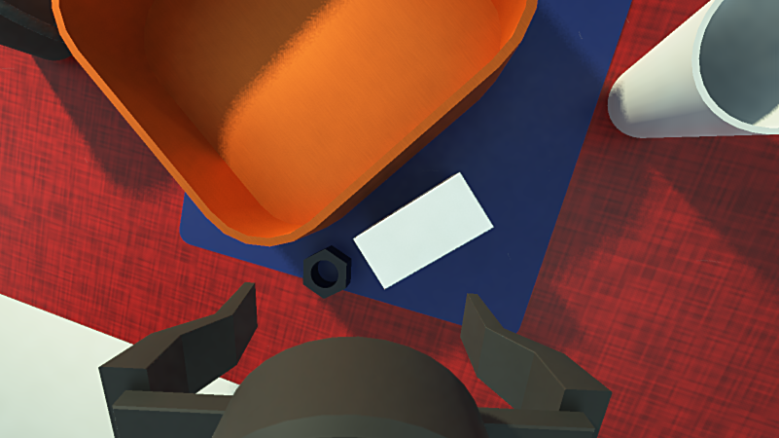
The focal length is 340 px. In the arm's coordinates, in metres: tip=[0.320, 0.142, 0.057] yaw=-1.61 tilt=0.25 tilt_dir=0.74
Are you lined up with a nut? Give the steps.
Nut: pixel (320, 282)
Going straight down, the gripper lands at: (386, 261)
Offset right in the image: about -0.065 m
Offset up in the image: about -0.038 m
Image right, in the arm's axes = (cos(yaw), sin(yaw)) = (cos(-1.61), sin(-1.61)) = (-0.039, -0.999)
Image up, in the arm's axes = (-sin(yaw), cos(yaw)) = (0.999, -0.039)
Move = offset right * image right + offset up * image up = -0.065 * (-0.039, -0.999) + (-0.038) * (0.999, -0.039) = (-0.035, 0.066) m
Target = tip + move = (0.320, 0.142) + (-0.035, 0.066) = (0.285, 0.208) m
Length of the move = sqrt((-0.035)^2 + 0.066^2) = 0.075 m
Lined up (within 0.02 m)? 0.075 >= 0.02, so no
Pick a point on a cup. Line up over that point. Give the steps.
Cup: pixel (725, 72)
Going straight down, the gripper lands at: (386, 261)
Offset right in the image: about 0.206 m
Offset up in the image: about 0.134 m
Image right, in the arm's axes = (cos(yaw), sin(yaw)) = (cos(-1.61), sin(-1.61)) = (-0.039, -0.999)
Image up, in the arm's axes = (-sin(yaw), cos(yaw)) = (0.999, -0.039)
Move = offset right * image right + offset up * image up = 0.206 * (-0.039, -0.999) + 0.134 * (0.999, -0.039) = (0.126, -0.211) m
Target = tip + move = (0.320, 0.142) + (0.126, -0.211) = (0.446, -0.069) m
Length of the move = sqrt(0.126^2 + (-0.211)^2) = 0.246 m
Already lined up (within 0.02 m)? 0.246 >= 0.02, so no
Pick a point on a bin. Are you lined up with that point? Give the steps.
Bin: pixel (290, 91)
Going straight down, the gripper lands at: (386, 261)
Offset right in the image: about -0.100 m
Offset up in the image: about 0.127 m
Image right, in the arm's axes = (cos(yaw), sin(yaw)) = (cos(-1.61), sin(-1.61)) = (-0.039, -0.999)
Image up, in the arm's axes = (-sin(yaw), cos(yaw)) = (0.999, -0.039)
Move = offset right * image right + offset up * image up = -0.100 * (-0.039, -0.999) + 0.127 * (0.999, -0.039) = (0.131, 0.095) m
Target = tip + move = (0.320, 0.142) + (0.131, 0.095) = (0.451, 0.237) m
Length of the move = sqrt(0.131^2 + 0.095^2) = 0.162 m
Lined up (within 0.02 m)? 0.162 >= 0.02, so no
